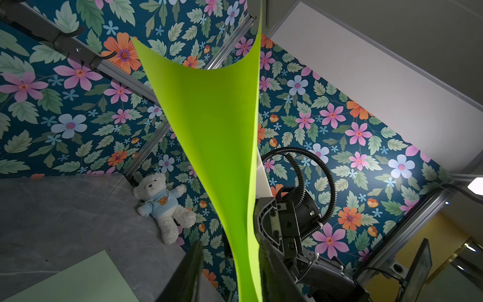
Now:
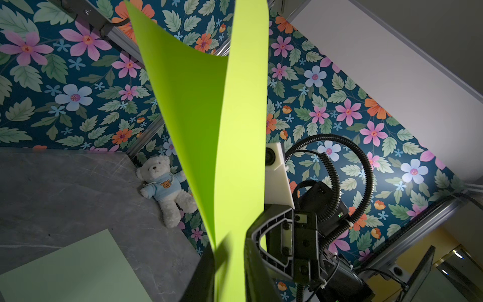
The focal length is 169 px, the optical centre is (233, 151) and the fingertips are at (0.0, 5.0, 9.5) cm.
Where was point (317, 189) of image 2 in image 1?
[295, 191]
